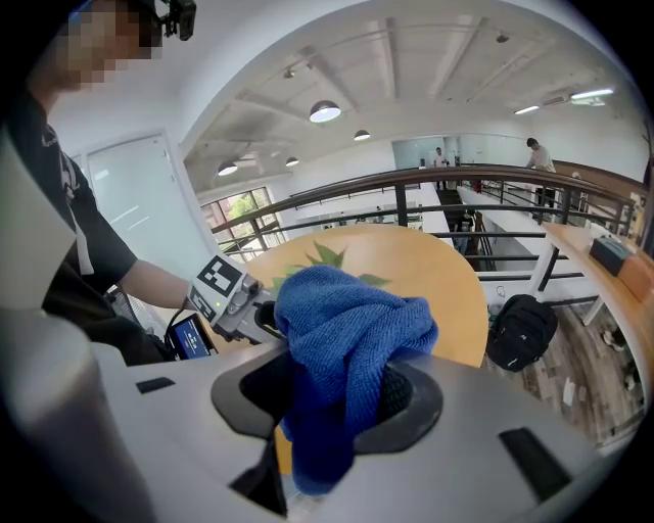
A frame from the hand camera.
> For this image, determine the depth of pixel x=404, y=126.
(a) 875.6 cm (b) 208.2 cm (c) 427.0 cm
c
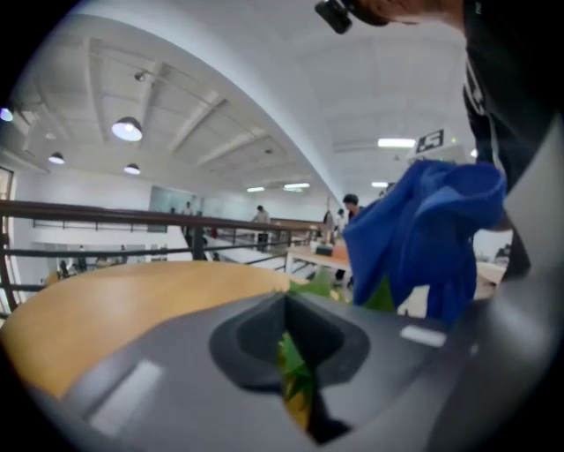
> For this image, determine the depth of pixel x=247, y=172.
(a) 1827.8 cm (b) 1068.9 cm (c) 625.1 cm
c
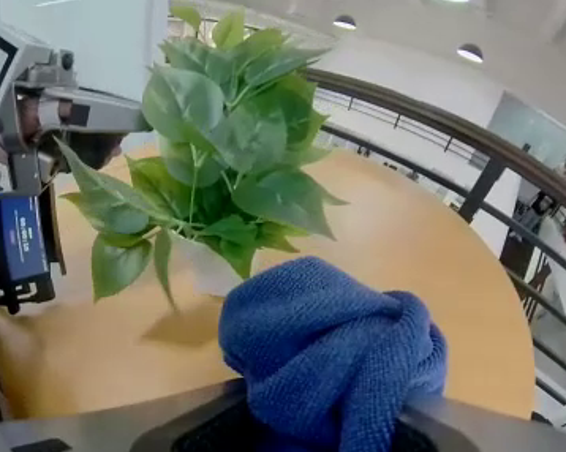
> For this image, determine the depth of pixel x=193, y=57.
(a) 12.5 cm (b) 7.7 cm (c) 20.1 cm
c
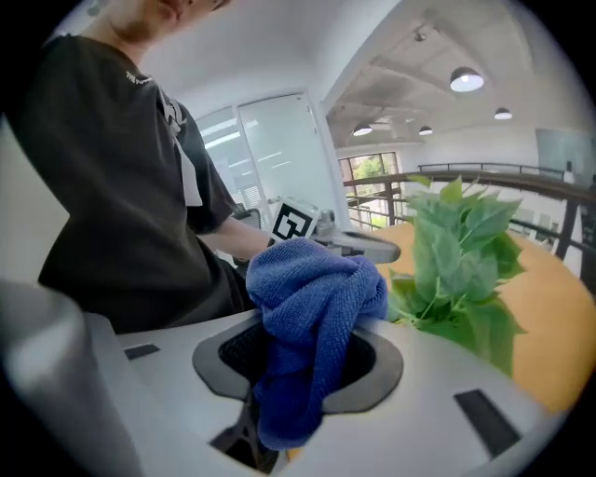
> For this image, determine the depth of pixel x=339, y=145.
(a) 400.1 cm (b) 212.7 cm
a
